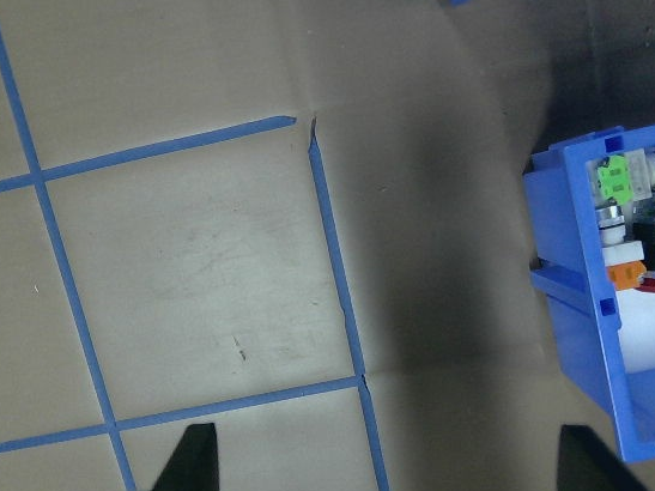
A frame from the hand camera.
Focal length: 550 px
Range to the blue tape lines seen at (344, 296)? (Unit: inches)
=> It's roughly 19.2 inches from the lens.
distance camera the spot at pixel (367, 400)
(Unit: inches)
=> Maybe 19.7 inches.
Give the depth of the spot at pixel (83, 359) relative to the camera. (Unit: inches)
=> Roughly 20.0 inches.
